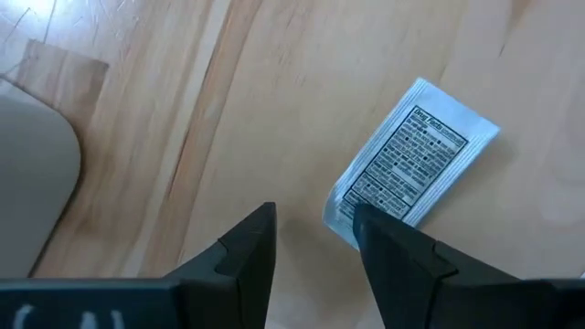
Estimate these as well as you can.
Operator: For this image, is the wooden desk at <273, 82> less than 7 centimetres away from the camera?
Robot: no
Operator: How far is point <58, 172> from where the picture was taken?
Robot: 10.9 centimetres
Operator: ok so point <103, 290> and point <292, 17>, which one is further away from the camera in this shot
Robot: point <292, 17>
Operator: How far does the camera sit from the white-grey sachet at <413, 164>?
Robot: 9.3 centimetres
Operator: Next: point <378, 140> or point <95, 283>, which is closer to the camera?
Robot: point <95, 283>
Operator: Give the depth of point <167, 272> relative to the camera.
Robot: 10.9 centimetres
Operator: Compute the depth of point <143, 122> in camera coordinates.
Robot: 11.2 centimetres
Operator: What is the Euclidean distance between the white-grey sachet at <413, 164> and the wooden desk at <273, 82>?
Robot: 5.4 centimetres
